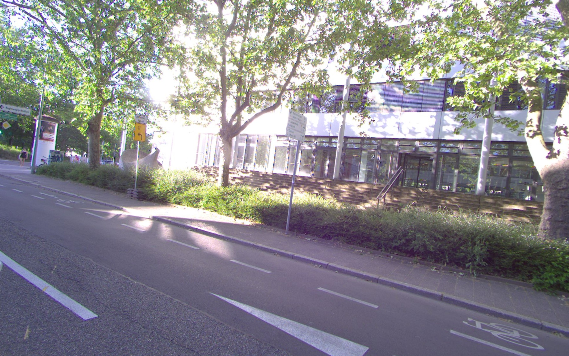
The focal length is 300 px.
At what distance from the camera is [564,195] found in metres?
6.52

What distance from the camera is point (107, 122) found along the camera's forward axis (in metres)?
19.0

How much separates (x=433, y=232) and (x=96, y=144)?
17554 millimetres

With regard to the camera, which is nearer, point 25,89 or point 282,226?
point 282,226

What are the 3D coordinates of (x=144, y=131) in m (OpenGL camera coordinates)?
(-6.10, 1.93, -13.45)

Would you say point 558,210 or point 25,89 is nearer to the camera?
point 558,210

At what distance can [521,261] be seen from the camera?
258 inches

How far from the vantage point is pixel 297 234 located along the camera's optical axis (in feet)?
30.2

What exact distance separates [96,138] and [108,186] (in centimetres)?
380

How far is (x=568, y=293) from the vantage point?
5.86 metres

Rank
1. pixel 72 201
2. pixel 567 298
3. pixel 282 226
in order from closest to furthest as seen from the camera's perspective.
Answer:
1. pixel 567 298
2. pixel 282 226
3. pixel 72 201

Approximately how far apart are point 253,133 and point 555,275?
23224 mm

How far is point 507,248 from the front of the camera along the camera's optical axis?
649 cm

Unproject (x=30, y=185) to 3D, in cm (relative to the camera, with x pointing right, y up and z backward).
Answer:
(-1237, -36, -1503)

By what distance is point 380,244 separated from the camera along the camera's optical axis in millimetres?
8039

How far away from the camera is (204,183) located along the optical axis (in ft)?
44.0

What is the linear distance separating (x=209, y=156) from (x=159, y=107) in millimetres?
8244

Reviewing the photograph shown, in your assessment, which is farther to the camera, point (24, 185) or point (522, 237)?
point (24, 185)

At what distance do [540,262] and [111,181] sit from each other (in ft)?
53.5

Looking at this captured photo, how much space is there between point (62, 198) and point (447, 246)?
13537 mm

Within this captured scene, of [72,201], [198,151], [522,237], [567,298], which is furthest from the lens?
[198,151]

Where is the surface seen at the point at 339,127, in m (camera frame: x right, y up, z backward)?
(3.36, 2.92, -18.46)

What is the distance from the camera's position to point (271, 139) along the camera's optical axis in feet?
88.8
